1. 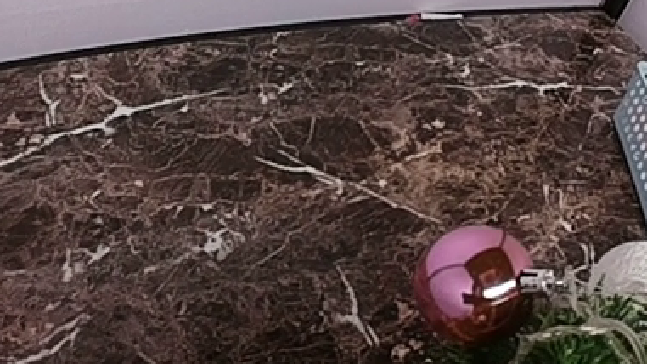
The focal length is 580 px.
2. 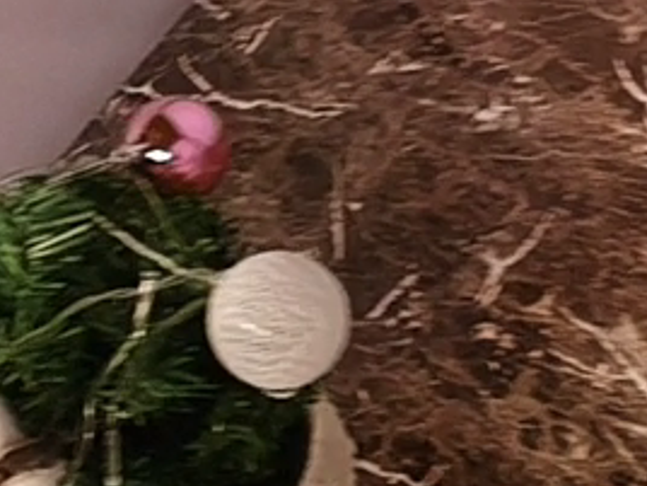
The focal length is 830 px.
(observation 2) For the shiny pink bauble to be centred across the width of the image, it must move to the right.
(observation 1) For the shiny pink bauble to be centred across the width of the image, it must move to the left.
